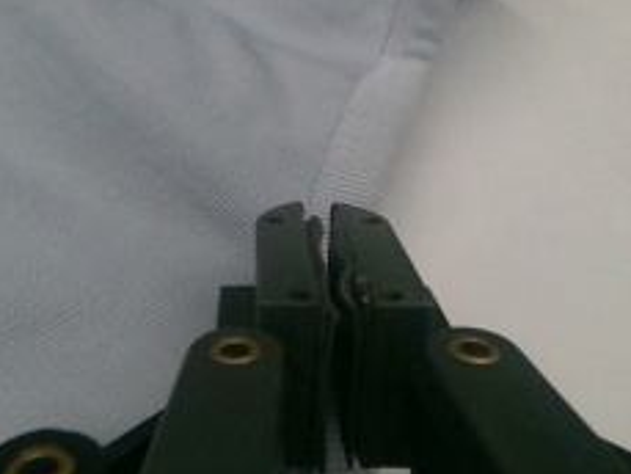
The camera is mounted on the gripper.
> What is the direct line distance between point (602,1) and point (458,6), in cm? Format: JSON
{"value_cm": 6.1}
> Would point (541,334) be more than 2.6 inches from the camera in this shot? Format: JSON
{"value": true}
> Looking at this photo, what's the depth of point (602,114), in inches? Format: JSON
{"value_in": 7.3}
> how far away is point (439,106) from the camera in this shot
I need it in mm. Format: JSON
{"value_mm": 170}
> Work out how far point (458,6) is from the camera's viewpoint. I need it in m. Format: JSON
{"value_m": 0.200}
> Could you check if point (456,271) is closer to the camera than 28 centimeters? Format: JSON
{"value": true}
